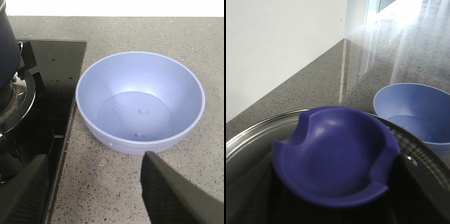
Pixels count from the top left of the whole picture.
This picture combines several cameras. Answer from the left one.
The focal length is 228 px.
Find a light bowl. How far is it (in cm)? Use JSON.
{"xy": [140, 100], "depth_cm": 34.1}
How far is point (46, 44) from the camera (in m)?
0.458
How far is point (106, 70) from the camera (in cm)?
31.9
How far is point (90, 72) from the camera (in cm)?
30.0
